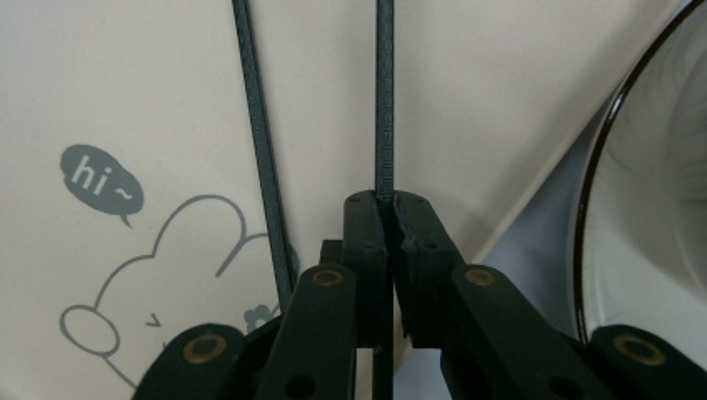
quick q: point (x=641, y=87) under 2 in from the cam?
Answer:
Nope.
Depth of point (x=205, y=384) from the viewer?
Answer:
5.0 cm.
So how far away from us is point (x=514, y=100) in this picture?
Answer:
11.4 cm.
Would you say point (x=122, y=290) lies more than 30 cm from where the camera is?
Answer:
Nope.
